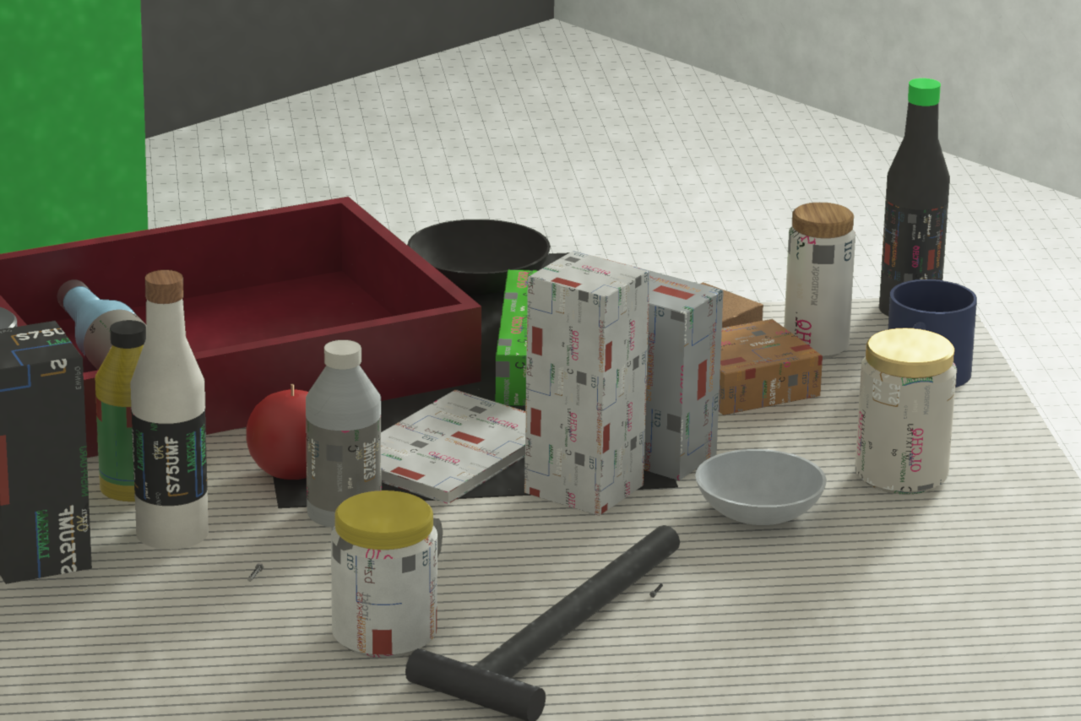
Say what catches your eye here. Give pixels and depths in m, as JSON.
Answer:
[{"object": "box", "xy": [765, 367], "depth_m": 3.019}, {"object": "book", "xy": [452, 446], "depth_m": 2.923}]

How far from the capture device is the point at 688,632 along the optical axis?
2.650 metres

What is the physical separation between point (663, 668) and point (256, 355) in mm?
553

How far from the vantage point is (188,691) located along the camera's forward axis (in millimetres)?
2554

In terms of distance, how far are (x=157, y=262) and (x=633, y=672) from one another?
0.824m

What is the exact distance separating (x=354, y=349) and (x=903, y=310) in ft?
1.864

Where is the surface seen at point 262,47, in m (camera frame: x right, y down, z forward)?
(-0.514, -0.578, 6.188)

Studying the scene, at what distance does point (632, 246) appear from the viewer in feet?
18.468

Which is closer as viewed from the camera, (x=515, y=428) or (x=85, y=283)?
(x=515, y=428)

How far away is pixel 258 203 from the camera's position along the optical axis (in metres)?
5.781

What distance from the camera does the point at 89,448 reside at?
9.561 feet

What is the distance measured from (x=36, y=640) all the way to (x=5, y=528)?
0.111 meters

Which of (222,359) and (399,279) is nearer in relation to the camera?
(222,359)

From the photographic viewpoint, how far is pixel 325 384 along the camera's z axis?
9.075 feet

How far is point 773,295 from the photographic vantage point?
17.872 ft

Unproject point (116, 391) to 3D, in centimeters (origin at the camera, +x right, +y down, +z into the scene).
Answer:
(-35.5, 2.6, 280.3)

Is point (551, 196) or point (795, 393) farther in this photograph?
point (551, 196)

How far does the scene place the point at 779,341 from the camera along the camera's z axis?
306.9 cm
